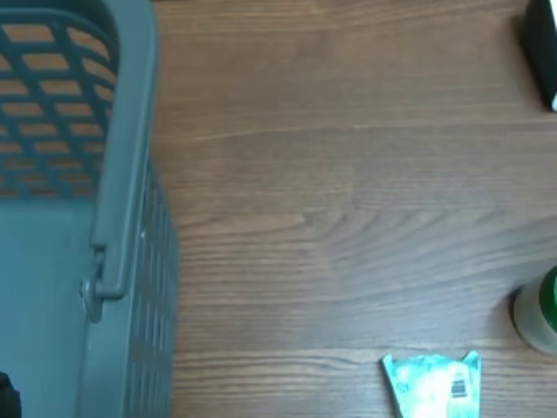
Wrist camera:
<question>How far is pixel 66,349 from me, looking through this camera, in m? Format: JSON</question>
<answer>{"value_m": 0.458}</answer>
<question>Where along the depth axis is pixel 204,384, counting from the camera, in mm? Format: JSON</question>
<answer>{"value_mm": 449}</answer>
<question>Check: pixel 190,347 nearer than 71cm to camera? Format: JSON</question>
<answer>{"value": true}</answer>
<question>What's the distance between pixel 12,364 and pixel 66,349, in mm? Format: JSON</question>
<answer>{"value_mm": 46}</answer>
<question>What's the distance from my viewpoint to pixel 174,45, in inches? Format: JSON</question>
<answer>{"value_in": 22.6}</answer>
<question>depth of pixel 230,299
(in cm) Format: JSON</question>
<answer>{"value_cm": 47.3}</answer>
